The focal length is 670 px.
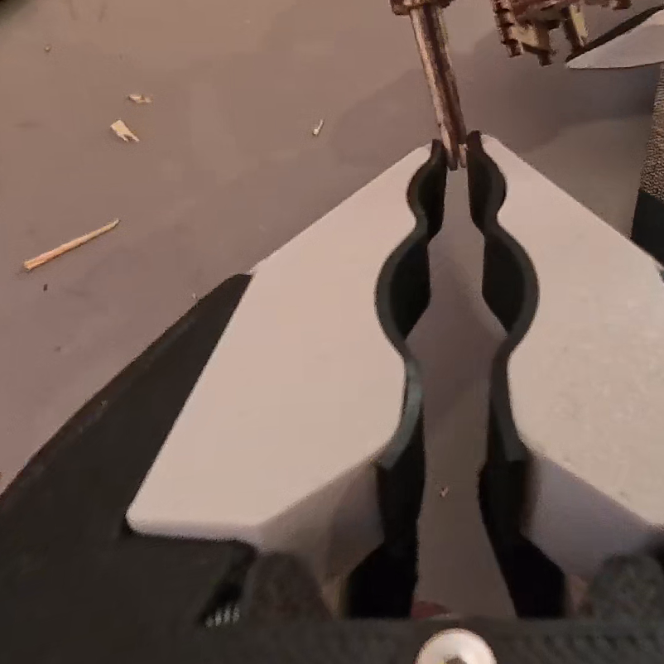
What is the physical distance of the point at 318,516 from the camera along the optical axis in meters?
0.07

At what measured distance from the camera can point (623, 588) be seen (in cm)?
5.9

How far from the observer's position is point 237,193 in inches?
8.88

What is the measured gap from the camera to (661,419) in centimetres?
7.1

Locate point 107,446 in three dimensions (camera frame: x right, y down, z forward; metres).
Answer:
(-0.022, 0.011, 0.079)

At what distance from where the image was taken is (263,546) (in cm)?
6.9

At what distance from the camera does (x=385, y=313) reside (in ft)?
0.29

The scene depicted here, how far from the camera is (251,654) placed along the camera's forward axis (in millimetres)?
57

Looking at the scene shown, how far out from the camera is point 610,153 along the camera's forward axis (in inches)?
10.30

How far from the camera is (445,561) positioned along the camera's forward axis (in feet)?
0.73
